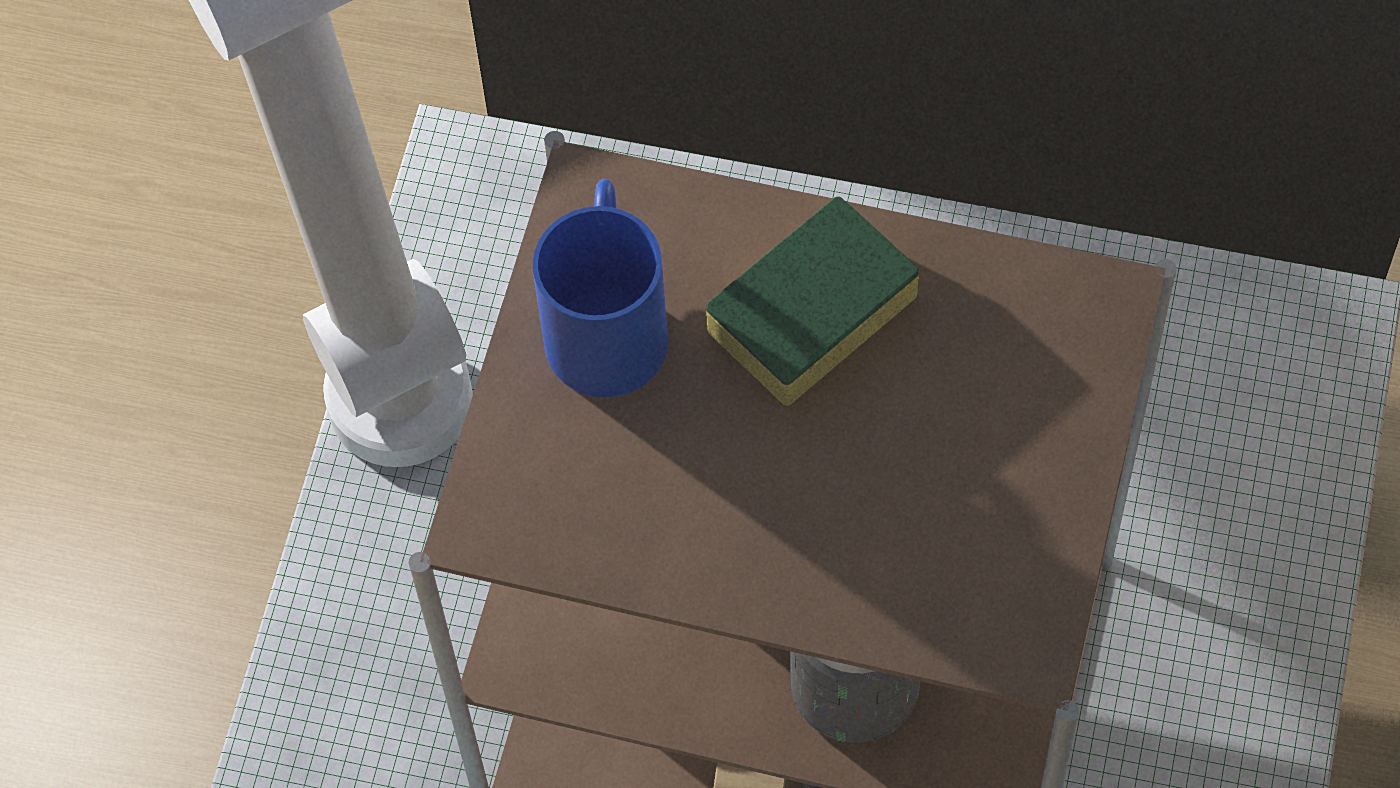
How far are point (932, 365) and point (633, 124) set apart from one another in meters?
0.922

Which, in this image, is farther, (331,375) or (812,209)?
(331,375)

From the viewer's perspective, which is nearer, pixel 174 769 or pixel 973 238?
pixel 973 238

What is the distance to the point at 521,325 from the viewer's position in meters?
1.926

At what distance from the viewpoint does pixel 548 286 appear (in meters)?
1.883

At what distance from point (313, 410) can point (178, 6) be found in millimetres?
487

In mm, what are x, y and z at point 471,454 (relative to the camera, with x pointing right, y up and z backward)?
(-132, -35, -1890)

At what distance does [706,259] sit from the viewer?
1942 millimetres

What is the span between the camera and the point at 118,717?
9.819 feet

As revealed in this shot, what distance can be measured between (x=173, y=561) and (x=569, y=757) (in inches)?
35.21

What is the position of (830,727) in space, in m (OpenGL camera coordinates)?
(0.080, -0.206, -2.015)

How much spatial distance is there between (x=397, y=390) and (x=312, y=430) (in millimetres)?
845

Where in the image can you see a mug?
(601, 280)

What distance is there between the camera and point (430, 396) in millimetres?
2352

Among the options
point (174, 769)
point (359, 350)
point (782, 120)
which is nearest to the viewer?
point (359, 350)

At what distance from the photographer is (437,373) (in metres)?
2.303

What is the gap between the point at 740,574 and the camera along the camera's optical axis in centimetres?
185.2

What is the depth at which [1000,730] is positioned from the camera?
2.037 meters
